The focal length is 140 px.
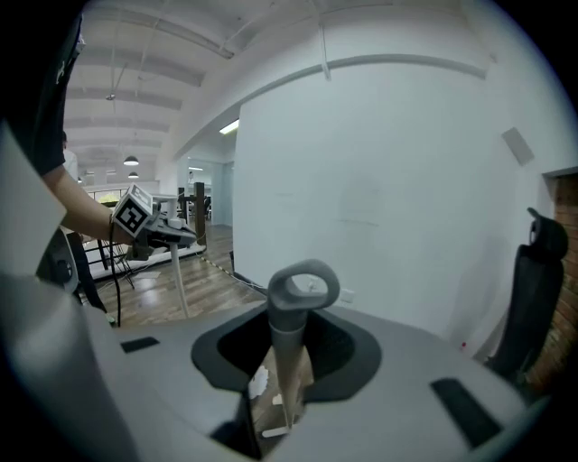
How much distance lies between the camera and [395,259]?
0.680 meters

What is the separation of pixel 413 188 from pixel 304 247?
31.50 inches

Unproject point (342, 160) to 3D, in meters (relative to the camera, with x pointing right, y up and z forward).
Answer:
(0.332, 0.448, 0.771)

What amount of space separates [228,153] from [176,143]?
1.790 metres

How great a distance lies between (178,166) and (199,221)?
8.581ft

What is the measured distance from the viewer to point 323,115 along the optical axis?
0.773m

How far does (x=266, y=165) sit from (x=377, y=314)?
1438 mm

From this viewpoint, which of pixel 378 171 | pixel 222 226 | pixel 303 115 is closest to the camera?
pixel 378 171

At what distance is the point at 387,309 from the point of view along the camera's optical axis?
71.9 cm

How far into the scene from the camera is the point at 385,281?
72.3cm

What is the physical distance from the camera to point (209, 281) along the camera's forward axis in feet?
4.940

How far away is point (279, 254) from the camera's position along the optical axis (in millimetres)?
1167

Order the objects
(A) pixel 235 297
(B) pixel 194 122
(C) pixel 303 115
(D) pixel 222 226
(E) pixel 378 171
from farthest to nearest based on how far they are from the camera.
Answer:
(D) pixel 222 226, (B) pixel 194 122, (A) pixel 235 297, (C) pixel 303 115, (E) pixel 378 171

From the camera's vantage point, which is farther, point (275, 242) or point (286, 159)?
point (275, 242)

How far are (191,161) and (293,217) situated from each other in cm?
466.1

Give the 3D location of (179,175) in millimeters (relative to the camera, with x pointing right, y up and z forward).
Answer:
(-3324, 1677, 3268)

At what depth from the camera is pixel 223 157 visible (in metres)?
4.022

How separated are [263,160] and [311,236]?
78.7 cm

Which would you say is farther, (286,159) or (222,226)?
(222,226)

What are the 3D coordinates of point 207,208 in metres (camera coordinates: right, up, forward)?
(-3.209, 0.868, 4.793)

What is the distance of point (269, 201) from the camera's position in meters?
1.140

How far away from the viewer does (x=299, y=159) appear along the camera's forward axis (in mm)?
931

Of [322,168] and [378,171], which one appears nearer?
[378,171]
